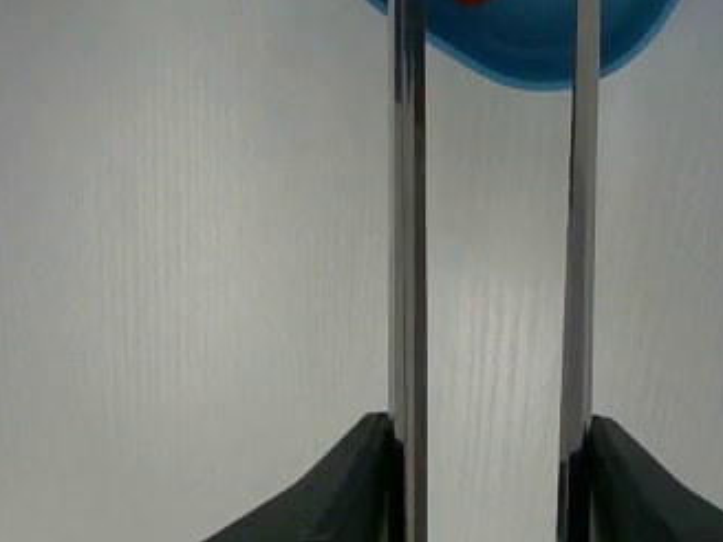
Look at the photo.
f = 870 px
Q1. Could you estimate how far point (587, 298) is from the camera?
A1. 0.292 meters

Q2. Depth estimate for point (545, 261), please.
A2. 0.294 meters

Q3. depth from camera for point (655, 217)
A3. 0.284 meters

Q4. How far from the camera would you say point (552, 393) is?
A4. 0.307 meters

